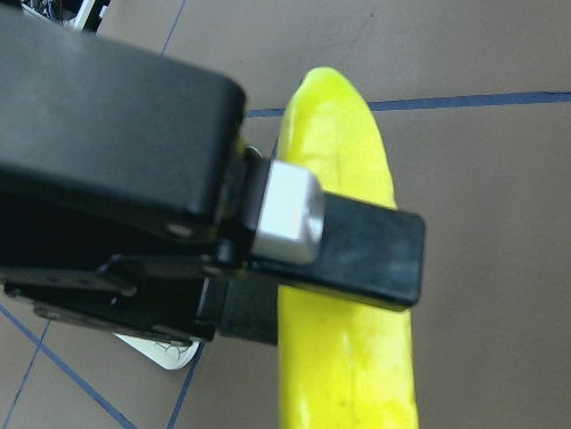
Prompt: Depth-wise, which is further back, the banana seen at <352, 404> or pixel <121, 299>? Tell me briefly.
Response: Pixel <121, 299> is more distant.

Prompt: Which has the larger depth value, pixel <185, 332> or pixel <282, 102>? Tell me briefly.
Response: I think pixel <282, 102>.

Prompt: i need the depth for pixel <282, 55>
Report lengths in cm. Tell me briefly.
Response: About 66.3 cm from the camera.

